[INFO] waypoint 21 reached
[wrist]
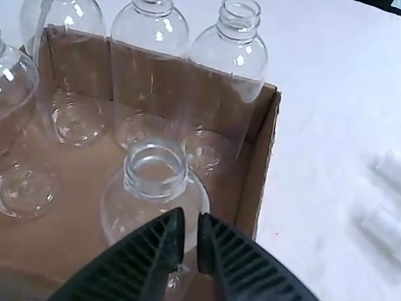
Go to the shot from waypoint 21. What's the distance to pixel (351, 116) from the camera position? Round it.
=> I'd estimate 32 cm.
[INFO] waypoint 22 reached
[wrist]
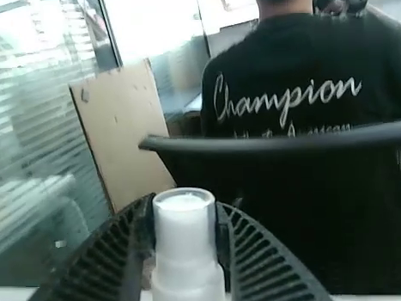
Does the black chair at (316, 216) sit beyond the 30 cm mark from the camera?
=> yes
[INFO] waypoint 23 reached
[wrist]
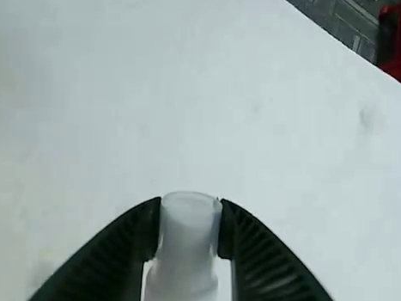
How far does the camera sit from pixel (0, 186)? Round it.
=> Close to 25 cm.
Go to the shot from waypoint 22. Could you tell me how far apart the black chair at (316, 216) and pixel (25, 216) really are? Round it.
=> About 83 cm.
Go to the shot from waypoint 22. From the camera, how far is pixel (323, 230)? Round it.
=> I'd say 62 cm.
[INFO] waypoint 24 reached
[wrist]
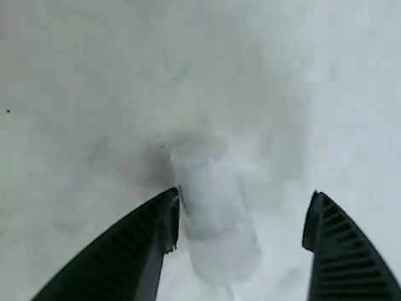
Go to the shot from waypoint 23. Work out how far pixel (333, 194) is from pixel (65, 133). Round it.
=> Just about 24 cm.
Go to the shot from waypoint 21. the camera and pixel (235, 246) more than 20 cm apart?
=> no
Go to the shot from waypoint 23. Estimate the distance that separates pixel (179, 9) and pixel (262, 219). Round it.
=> It comes to 18 cm.
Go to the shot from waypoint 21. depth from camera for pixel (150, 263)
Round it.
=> Estimated at 11 cm.
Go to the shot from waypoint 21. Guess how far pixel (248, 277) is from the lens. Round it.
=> Depth: 10 cm.
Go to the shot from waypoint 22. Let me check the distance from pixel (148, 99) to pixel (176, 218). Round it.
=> Estimated: 131 cm.
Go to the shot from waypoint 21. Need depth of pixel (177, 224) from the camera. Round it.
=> The camera is 13 cm from pixel (177, 224).
